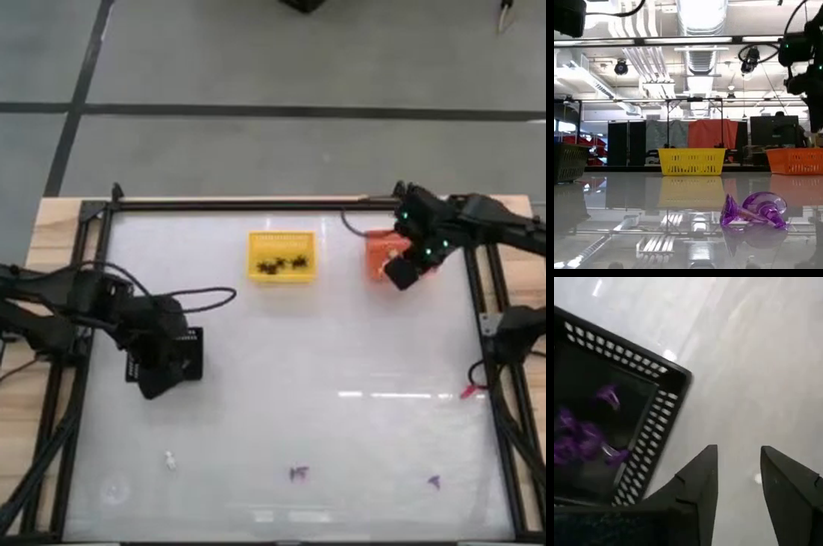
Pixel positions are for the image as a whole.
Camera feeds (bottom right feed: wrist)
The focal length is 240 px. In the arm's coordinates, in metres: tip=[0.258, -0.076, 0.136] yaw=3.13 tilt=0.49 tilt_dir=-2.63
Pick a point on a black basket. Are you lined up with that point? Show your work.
Black basket: at (626, 359)
Where the gripper would land: (668, 418)
Gap right in the image ~ -0.039 m
Gap up in the image ~ 0.054 m
Image right, in the arm's axes = (cos(yaw), sin(yaw)) = (cos(3.13), sin(3.13)) = (-1.000, 0.012)
Image up, in the arm's axes = (-sin(yaw), cos(yaw)) = (-0.012, -1.000)
Move = gap right * image right + gap up * image up = -0.039 * (-1.000, 0.012) + 0.054 * (-0.012, -1.000) = (0.038, -0.054) m
Goal = tip + move = (0.258, -0.076) + (0.038, -0.054) = (0.296, -0.130) m
Length of the move = sqrt(0.038**2 + (-0.054)**2) = 0.066 m
Lined up (within 0.02 m)? 0.066 >= 0.02, so no
